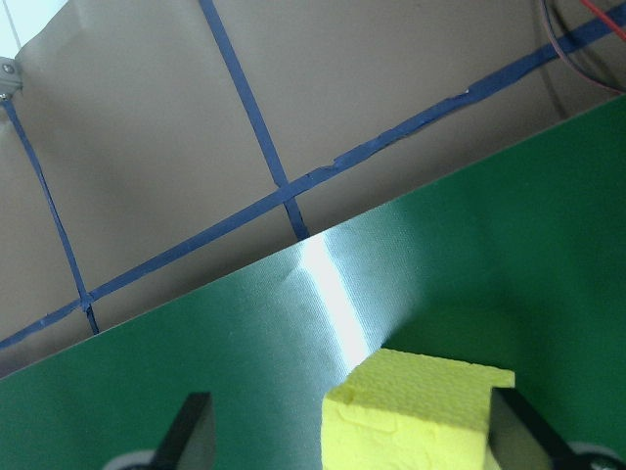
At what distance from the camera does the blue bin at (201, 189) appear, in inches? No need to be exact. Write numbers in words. Blue bin not visible
